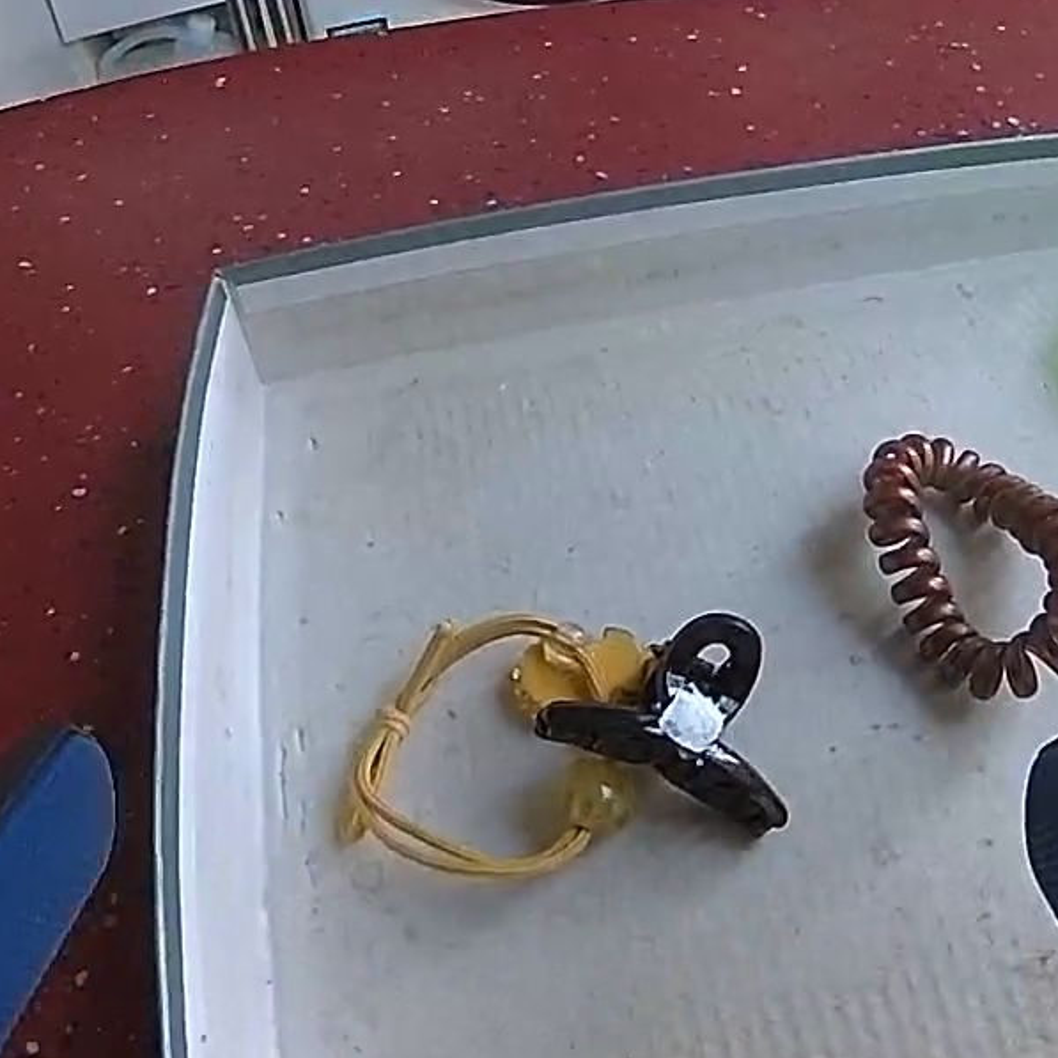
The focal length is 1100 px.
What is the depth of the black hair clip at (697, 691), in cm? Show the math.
Actual size ≈ 2.9 cm
Edges: (659, 773), (733, 616)
Size in pixels = √((733 − 659)² + (773 − 616)²) = 174 px
Distance from the camera = focal length × actual size / size in pixels = 1100 × 2.9 / 174 = 18.3 cm
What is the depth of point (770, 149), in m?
0.322
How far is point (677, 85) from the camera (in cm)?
35.2
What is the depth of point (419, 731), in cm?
19.6
